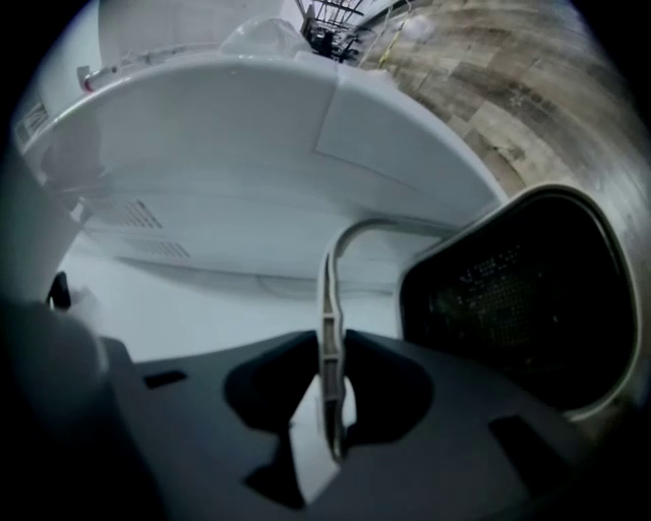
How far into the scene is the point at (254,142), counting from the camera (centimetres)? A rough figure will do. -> 6
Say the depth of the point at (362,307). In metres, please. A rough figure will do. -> 0.29
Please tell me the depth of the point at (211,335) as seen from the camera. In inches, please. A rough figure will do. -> 8
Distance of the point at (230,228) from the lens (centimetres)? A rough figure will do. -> 12
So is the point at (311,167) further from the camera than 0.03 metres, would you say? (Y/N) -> Y
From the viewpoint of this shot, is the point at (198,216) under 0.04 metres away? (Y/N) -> N
